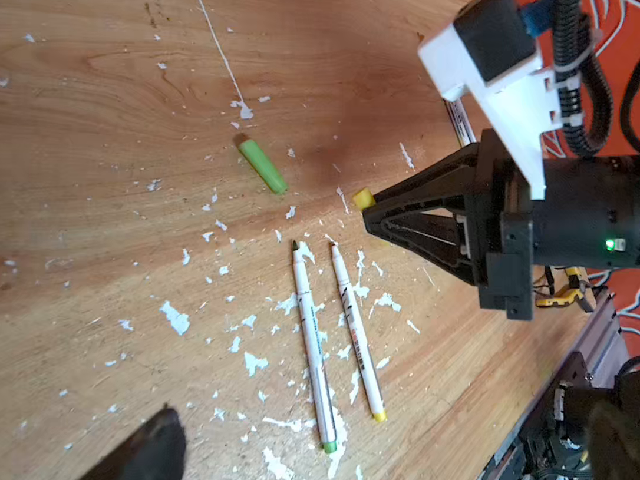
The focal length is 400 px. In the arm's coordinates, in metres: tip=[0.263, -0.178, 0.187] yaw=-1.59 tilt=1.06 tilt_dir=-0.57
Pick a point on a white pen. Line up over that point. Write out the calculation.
White pen: at (336, 255)
Where the gripper would land: (154, 397)
Error right in the image ≈ 0.113 m
Error up in the image ≈ 0.090 m
Image right, in the arm's axes = (cos(yaw), sin(yaw)) = (cos(-1.59), sin(-1.59)) = (-0.019, -1.000)
Image up, in the arm's axes = (-sin(yaw), cos(yaw)) = (1.000, -0.019)
Move = error right * image right + error up * image up = 0.113 * (-0.019, -1.000) + 0.090 * (1.000, -0.019) = (0.088, -0.115) m
Target = tip + move = (0.263, -0.178) + (0.088, -0.115) = (0.351, -0.293) m
Distance to move = sqrt(0.088^2 + (-0.115)^2) = 0.145 m
Lined up already (within 0.02 m)? 0.145 >= 0.02, so no
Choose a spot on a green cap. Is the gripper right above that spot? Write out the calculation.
Green cap: at (250, 147)
Where the gripper would land: (154, 397)
Error right in the image ≈ 0.031 m
Error up in the image ≈ 0.148 m
Image right, in the arm's axes = (cos(yaw), sin(yaw)) = (cos(-1.59), sin(-1.59)) = (-0.019, -1.000)
Image up, in the arm's axes = (-sin(yaw), cos(yaw)) = (1.000, -0.019)
Move = error right * image right + error up * image up = 0.031 * (-0.019, -1.000) + 0.148 * (1.000, -0.019) = (0.147, -0.034) m
Target = tip + move = (0.263, -0.178) + (0.147, -0.034) = (0.410, -0.212) m
Distance to move = sqrt(0.147^2 + (-0.034)^2) = 0.151 m
Lined up (within 0.02 m)? 0.151 >= 0.02, so no
